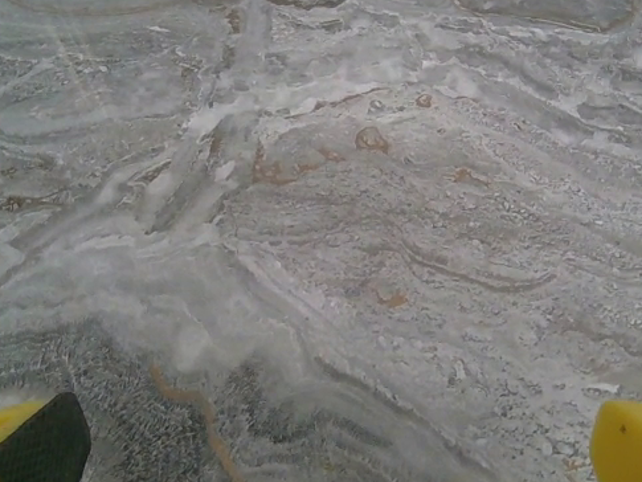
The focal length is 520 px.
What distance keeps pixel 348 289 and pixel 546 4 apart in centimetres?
20.2

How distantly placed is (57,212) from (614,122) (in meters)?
0.231

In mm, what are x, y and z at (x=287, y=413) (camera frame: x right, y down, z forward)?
(-10, 50, 152)

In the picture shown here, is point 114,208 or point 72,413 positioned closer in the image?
point 72,413

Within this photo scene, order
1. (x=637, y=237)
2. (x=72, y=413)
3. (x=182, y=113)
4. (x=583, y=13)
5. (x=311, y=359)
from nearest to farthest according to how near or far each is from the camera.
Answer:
1. (x=72, y=413)
2. (x=311, y=359)
3. (x=637, y=237)
4. (x=182, y=113)
5. (x=583, y=13)

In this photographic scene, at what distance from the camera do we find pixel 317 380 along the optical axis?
15.7 cm

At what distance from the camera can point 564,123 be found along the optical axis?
218mm

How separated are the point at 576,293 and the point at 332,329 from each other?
0.081 metres

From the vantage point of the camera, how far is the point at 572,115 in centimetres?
22.0

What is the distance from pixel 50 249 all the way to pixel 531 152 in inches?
7.46

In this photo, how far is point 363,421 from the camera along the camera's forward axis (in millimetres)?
149

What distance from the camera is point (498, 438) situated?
0.145 m

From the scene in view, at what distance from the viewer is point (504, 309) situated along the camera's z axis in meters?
0.168

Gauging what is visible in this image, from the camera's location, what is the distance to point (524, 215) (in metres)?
0.190

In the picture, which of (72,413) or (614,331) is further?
(614,331)

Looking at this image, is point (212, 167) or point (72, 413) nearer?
point (72, 413)

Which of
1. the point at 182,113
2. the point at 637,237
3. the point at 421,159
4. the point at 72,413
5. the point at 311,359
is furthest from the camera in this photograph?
the point at 182,113

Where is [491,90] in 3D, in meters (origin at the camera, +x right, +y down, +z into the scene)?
(0.077, -0.068, 0.232)

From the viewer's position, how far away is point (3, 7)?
0.962 ft

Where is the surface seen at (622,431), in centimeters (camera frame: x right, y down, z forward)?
(4.9, 3.1, 8.3)

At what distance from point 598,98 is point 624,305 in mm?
105

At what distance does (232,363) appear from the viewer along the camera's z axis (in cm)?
16.2

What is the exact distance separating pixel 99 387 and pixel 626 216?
190 mm
